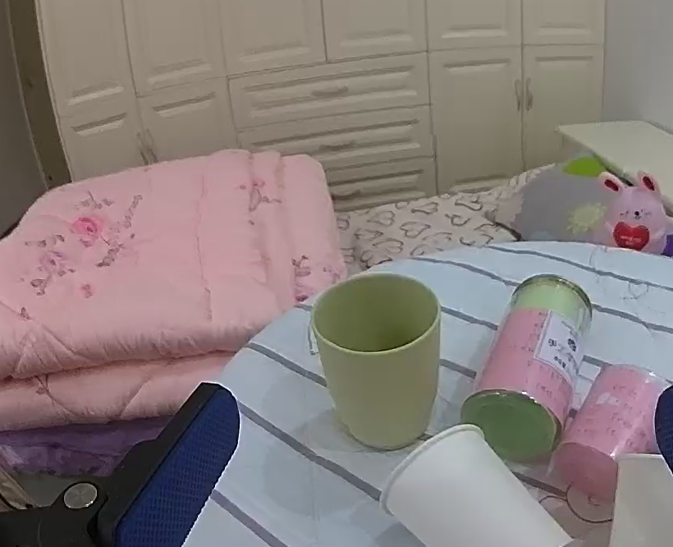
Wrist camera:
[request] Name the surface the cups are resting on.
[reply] A striped, cloth-covered surface
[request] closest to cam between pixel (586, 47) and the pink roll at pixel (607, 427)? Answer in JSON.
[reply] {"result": "pink roll at pixel (607, 427)"}
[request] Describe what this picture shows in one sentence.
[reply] A green cup, white cups and pink canisters sit on a striped cloth, with folded pink bedding and cream cabinets behind them.
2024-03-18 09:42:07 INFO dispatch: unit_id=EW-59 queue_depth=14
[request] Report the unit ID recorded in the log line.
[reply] EW-59
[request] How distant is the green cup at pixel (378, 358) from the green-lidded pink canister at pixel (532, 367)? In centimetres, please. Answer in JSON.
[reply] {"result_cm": 9.7}
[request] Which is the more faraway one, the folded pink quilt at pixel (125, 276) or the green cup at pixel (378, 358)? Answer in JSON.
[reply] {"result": "folded pink quilt"}
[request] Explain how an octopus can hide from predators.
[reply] An octopus can change its skin colour and texture to blend in with its surroundings.
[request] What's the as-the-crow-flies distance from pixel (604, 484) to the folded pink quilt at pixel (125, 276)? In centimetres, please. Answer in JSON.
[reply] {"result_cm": 90.2}
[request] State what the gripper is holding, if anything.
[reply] The gripper does not appear to be holding anything.
